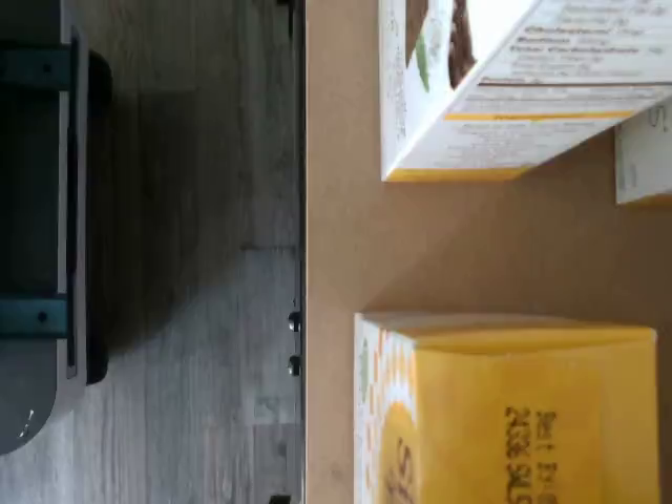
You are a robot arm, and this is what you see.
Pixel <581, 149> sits 10.0 in from the camera.
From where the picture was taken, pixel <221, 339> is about 37.2 in away.
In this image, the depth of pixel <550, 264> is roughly 9.8 in.
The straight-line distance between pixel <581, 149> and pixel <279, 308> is 29.0 in.
